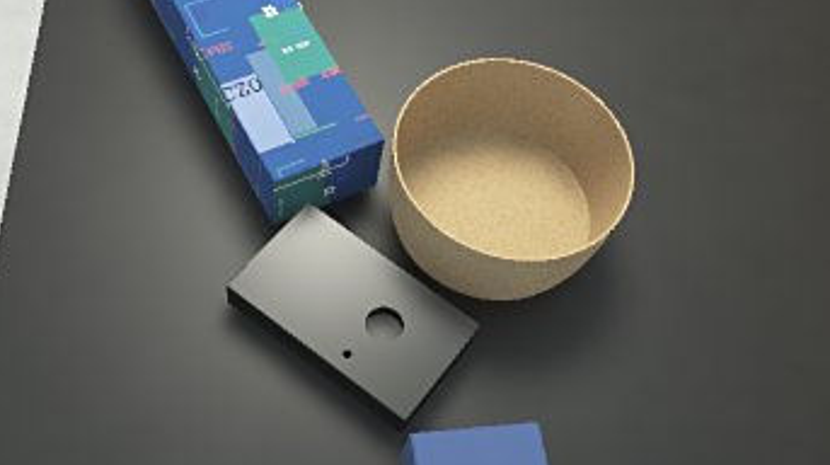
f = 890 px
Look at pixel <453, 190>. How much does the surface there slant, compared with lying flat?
about 0 degrees
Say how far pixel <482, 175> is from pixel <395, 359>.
about 161 millimeters
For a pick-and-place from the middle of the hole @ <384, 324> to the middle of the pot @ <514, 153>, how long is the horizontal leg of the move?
about 124 millimeters
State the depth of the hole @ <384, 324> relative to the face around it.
about 10 millimeters
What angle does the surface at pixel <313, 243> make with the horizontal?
about 0 degrees
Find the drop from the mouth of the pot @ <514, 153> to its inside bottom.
about 62 millimeters
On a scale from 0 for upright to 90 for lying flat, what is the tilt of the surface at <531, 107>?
about 6 degrees
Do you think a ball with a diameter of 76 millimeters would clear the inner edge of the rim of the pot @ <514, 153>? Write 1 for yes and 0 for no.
1
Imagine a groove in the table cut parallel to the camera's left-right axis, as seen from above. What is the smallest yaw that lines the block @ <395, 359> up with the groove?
about 36 degrees
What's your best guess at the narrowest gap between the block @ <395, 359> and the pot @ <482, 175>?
about 14 millimeters
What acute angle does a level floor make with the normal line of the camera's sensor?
about 58 degrees
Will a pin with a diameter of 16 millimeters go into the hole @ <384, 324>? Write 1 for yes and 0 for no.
1
